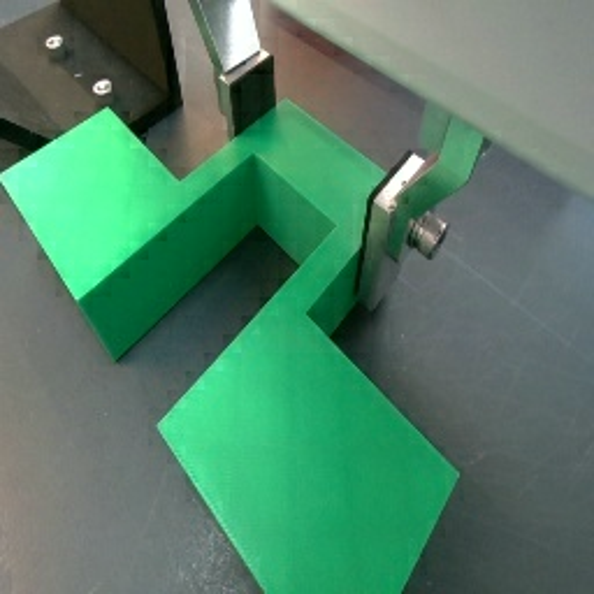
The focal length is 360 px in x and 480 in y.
* **farther from lens, the spot at x=342, y=544 or the spot at x=114, y=59:** spot at x=114, y=59
* **the fixture at x=70, y=73 range from camera (cm):** 20
* **the spot at x=298, y=219 range from camera (cm):** 15
* **sensor-to-spot at x=435, y=24 distance (cm):** 6
* **the fixture at x=70, y=73 distance from the spot at x=342, y=544 (cm):** 22
* **the spot at x=527, y=42 z distance from camera (cm):** 6
* **the spot at x=247, y=469 depth estimate (cm):** 9
* **depth to the spot at x=335, y=177 (cm):** 14
